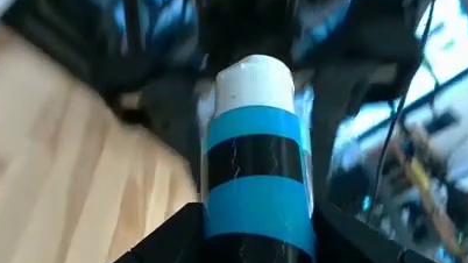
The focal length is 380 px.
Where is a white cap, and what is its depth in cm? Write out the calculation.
Position in the image: (256, 80)
Edges: (216, 86), (292, 83)
Span in the image = sqrt((292 - 216)^2 + (86 - 83)^2) = 76 px
Real span: about 2.3 cm
Distance from the camera = focal length * real span / span in the image = 380 * 2.3 / 76 = 11.5 cm
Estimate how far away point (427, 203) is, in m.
3.289
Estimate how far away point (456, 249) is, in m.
3.145
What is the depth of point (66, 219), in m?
0.401
